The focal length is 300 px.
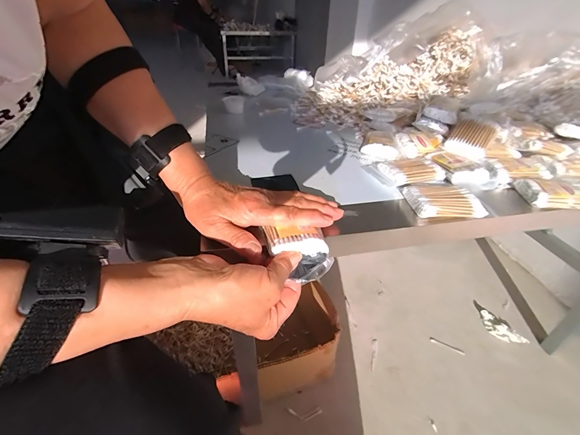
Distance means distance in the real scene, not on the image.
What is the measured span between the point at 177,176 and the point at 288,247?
0.136 m

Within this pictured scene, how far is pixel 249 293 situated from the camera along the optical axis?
8.69 inches

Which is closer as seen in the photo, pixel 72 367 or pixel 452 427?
pixel 72 367

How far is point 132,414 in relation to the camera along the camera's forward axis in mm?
160

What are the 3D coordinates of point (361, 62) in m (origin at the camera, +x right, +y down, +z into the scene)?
(0.188, -0.410, 0.790)

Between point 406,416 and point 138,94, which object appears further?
point 406,416

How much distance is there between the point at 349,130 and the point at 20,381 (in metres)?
0.556

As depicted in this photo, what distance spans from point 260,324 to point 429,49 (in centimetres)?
88.8

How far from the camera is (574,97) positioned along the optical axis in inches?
21.58

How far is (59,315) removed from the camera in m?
0.162

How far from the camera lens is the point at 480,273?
91.1 centimetres

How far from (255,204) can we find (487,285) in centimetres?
86.8

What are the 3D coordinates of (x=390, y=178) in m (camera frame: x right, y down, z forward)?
(0.135, -0.052, 0.403)

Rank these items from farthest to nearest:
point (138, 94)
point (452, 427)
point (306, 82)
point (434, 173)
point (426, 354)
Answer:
point (306, 82) → point (426, 354) → point (452, 427) → point (434, 173) → point (138, 94)

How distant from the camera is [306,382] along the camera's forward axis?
0.621m

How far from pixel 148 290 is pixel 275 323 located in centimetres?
10.9

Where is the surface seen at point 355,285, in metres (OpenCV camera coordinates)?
(0.188, 0.197, 0.858)

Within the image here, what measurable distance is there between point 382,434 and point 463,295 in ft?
1.517

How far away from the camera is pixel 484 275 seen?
2.972ft

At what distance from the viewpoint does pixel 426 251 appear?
1003mm

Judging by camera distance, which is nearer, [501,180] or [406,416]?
[501,180]

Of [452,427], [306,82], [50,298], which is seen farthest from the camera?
[306,82]

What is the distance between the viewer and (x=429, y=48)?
0.811m
